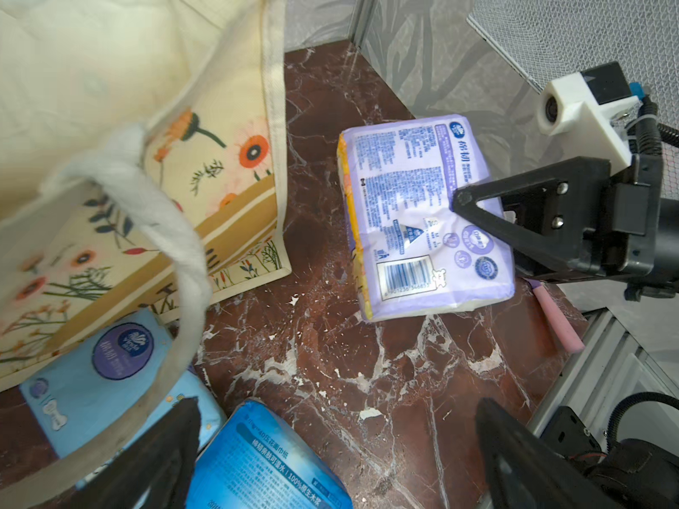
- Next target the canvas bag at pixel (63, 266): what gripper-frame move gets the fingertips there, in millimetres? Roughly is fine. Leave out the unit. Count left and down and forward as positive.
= [137, -19, 60]
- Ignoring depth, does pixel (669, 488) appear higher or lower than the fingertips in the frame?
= lower
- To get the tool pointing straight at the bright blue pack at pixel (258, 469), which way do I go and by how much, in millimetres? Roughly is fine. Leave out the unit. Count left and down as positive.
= [68, 171]
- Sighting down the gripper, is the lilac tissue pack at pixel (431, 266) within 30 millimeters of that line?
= no
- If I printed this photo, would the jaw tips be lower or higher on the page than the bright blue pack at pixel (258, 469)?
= higher
